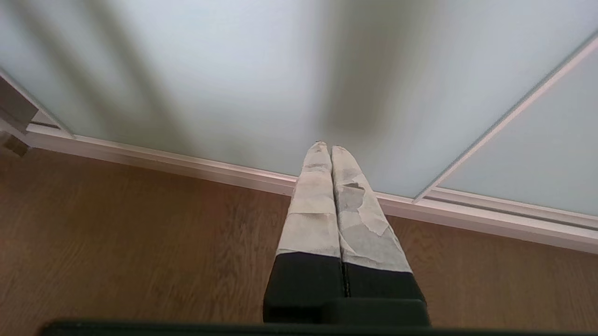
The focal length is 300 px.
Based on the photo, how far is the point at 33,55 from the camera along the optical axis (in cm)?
49.7

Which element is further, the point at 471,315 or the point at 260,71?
the point at 471,315

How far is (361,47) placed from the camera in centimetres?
37.2

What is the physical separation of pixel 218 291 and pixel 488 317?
641 mm

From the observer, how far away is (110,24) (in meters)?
0.409

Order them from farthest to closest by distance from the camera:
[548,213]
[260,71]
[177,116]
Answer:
[548,213], [177,116], [260,71]

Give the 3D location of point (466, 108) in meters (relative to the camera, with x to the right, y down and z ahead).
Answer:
(0.247, -0.089, 0.437)

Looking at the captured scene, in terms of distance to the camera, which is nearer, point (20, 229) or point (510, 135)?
point (510, 135)

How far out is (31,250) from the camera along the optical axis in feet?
2.266

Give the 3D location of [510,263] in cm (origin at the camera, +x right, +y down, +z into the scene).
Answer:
(56.8, 25.6, 79.0)

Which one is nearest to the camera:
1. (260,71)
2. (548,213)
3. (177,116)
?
(260,71)

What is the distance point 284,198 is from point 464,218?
484mm

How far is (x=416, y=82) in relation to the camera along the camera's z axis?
40.6 centimetres

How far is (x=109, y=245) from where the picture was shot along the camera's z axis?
27.71 inches

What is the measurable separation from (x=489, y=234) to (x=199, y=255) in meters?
0.786

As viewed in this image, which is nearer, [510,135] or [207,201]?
[510,135]

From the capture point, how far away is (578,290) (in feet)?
2.492

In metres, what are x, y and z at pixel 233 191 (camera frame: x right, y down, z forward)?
(-0.183, 0.061, 0.831)

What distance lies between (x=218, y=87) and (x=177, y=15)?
13.1cm

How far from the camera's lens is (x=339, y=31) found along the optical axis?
14.05 inches

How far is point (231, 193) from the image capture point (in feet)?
2.707

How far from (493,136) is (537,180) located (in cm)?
20.9

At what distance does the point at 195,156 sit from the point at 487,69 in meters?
0.635
